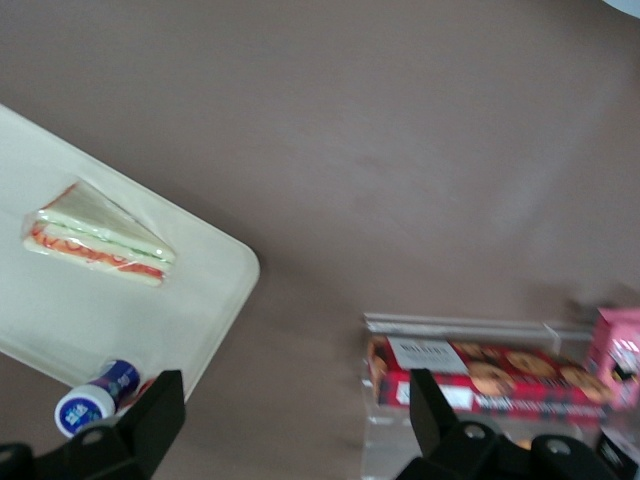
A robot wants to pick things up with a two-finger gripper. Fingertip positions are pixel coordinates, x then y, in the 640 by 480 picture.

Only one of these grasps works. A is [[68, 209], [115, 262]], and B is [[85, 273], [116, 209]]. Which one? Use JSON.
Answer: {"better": "B", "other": "finger_hits_object"}

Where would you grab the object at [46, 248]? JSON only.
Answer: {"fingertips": [[62, 260], [98, 198]]}

